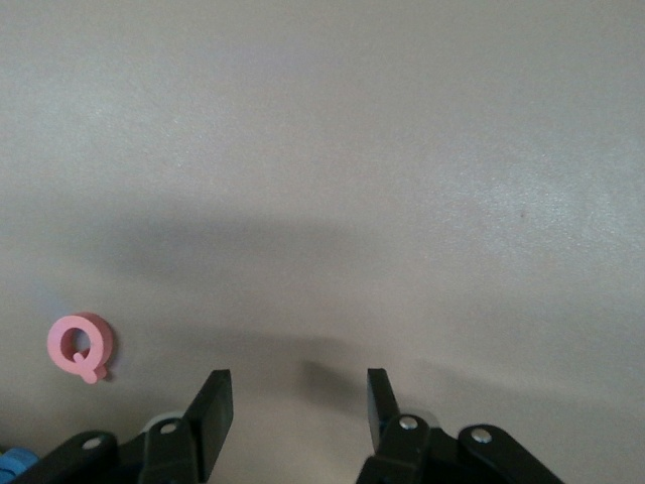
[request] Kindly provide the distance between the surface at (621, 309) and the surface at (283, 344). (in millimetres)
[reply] 163 millimetres
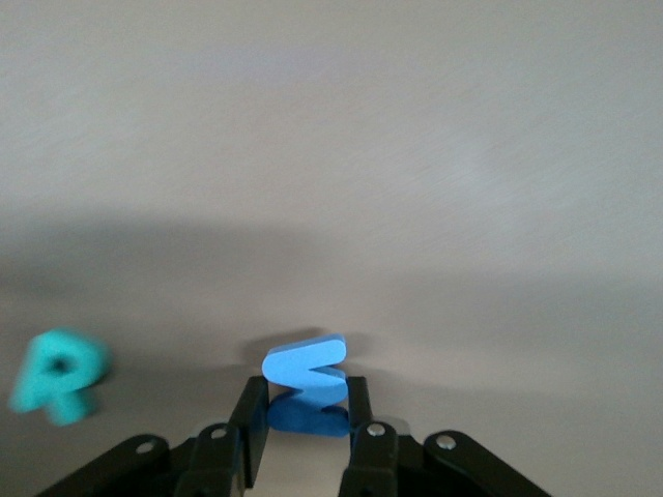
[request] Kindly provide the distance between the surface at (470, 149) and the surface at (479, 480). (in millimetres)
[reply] 122 millimetres
